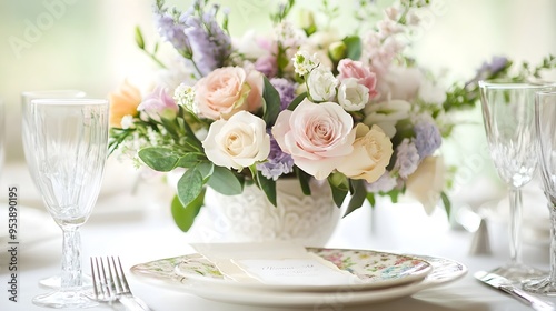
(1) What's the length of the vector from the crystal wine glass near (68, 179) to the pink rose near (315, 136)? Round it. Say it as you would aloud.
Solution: Eight inches
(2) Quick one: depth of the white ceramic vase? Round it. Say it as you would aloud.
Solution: Forty-seven inches
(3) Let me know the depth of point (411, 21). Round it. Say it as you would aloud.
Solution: Forty-seven inches
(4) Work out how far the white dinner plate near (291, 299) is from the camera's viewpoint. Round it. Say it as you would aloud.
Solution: Thirty-eight inches
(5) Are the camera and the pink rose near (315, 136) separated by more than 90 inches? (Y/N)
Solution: N
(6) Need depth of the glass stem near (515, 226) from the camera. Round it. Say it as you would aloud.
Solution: Forty-six inches
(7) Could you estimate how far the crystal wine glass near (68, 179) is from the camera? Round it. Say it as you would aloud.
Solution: Forty-one inches
